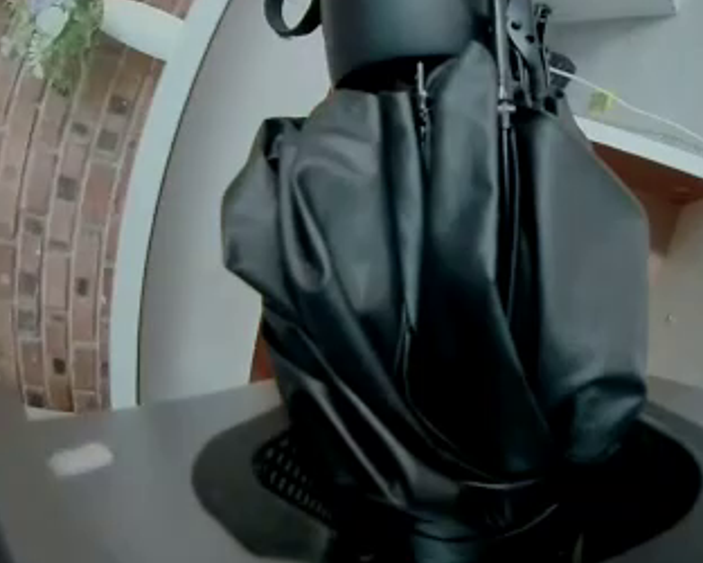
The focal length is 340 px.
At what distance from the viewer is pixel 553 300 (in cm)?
6.0

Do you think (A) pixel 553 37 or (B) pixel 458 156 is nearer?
(B) pixel 458 156

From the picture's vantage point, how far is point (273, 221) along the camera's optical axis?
7.4cm

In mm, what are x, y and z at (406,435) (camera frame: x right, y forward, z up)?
(10, 75, -34)

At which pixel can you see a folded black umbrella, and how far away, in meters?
(431, 244), 0.066 meters

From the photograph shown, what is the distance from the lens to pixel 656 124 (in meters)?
0.472

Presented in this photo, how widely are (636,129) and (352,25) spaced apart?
79.0cm

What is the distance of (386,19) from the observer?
75 mm

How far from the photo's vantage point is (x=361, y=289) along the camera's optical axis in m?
0.070

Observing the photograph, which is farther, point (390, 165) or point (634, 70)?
point (634, 70)

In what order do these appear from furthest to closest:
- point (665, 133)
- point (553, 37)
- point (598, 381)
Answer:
point (553, 37) → point (665, 133) → point (598, 381)

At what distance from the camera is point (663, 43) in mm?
426

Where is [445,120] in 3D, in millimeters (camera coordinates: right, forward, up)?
(18, 63, 33)

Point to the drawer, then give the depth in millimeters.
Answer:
(672, 192), 172 millimeters

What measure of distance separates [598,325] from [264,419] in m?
0.079

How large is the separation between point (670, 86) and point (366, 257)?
85.9cm

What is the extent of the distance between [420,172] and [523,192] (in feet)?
0.073

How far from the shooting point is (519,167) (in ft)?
0.202

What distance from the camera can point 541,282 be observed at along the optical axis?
6.0 cm
